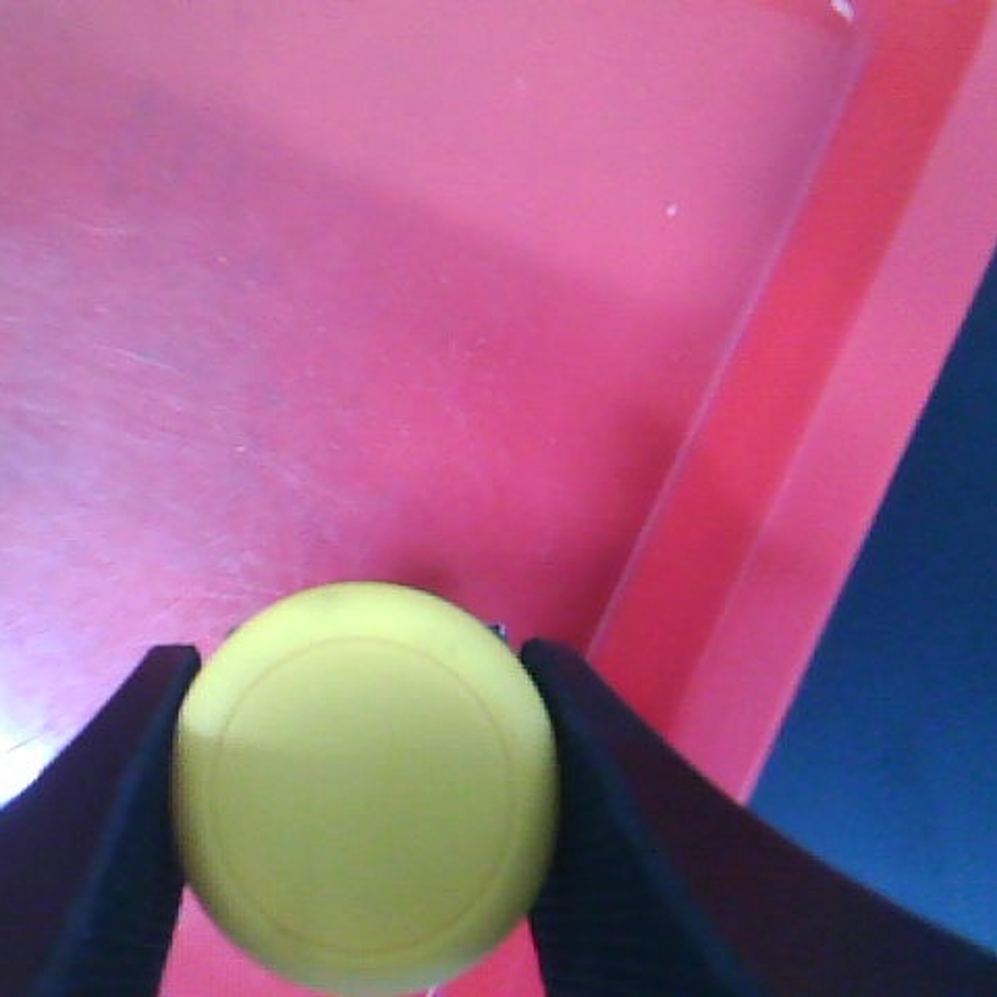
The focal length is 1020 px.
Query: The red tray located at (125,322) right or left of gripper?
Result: left
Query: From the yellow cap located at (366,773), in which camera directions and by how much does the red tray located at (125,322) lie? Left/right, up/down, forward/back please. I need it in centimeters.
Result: left: 4.6, then up: 5.8, then forward: 10.3
